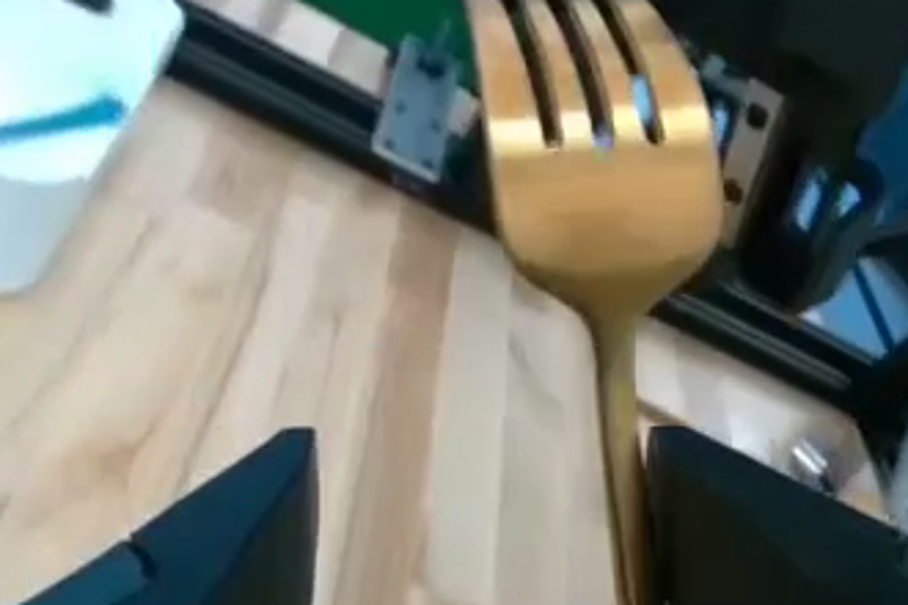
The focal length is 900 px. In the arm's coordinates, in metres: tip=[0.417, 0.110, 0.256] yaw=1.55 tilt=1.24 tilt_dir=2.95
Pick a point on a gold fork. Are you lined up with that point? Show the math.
Gold fork: at (598, 116)
Where the gripper would land, going straight down: below the picture
Offset right in the picture ~ -0.004 m
Offset up in the picture ~ 0.026 m
Picture right, in the arm's axes = (cos(yaw), sin(yaw)) = (cos(1.55), sin(1.55)) = (0.021, 1.000)
Picture up, in the arm's axes = (-sin(yaw), cos(yaw)) = (-1.000, 0.021)
Move = offset right * picture right + offset up * picture up = -0.004 * (0.021, 1.000) + 0.026 * (-1.000, 0.021) = (-0.026, -0.003) m
New position = tip + move = (0.417, 0.110) + (-0.026, -0.003) = (0.391, 0.107) m
Distance to move = sqrt((-0.026)**2 + (-0.003)**2) = 0.026 m
Lined up (within 0.02 m)? 0.026 >= 0.02, so no
